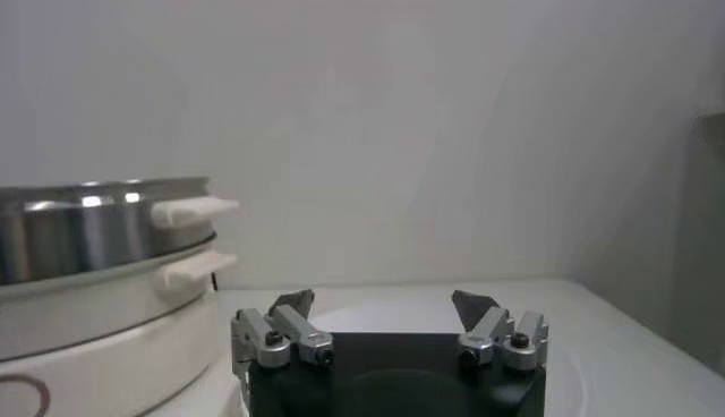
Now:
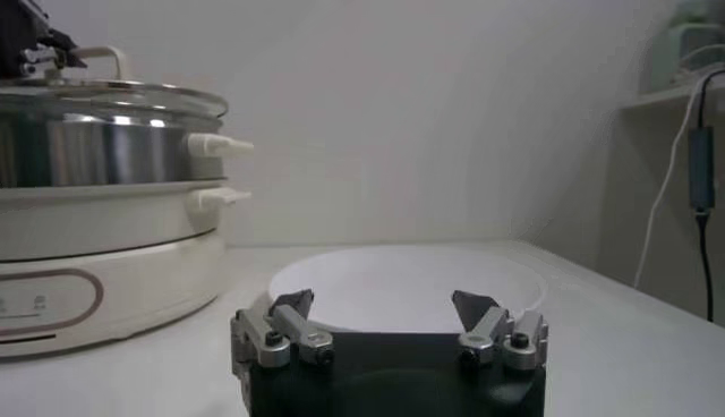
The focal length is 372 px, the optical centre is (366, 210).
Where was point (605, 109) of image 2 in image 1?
[676, 121]
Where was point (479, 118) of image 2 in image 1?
[515, 141]
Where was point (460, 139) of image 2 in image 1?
[493, 167]
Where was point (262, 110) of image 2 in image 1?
[273, 146]
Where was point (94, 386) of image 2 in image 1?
out of view
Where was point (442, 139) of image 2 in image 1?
[472, 168]
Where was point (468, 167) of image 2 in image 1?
[504, 197]
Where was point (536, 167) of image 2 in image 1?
[588, 194]
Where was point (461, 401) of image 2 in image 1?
on the gripper
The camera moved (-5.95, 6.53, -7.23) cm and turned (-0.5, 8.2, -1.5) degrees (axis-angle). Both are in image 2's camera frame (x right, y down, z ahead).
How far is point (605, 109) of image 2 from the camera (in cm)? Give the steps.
Match in image 1: (676, 121)
Lens distortion: small
Without the rotation = (676, 121) rotated by (0.5, -8.2, 1.5) degrees = (597, 133)
Parallax in y = 133 - 109 = 24 px
Pixels from centre = 133 - 210 = -77 px
Depth = (focal length * move down - pixels from centre * move ahead) / parallax = (372 * 6.53 - (-77) * (-7.23)) / 24 = (2429.16 - 556.71) / 24 = 1872.45 / 24 = 78.0 cm
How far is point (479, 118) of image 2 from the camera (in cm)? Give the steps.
Match in image 1: (515, 141)
Lens distortion: small
Without the rotation = (515, 141) rotated by (0.5, -8.2, 1.5) degrees = (458, 144)
Parallax in y = 144 - 118 = 26 px
Pixels from centre = 144 - 210 = -66 px
Depth = (focal length * move down - pixels from centre * move ahead) / parallax = (372 * 6.53 - (-66) * (-7.23)) / 26 = (2429.16 - 477.18) / 26 = 1951.98 / 26 = 75.1 cm
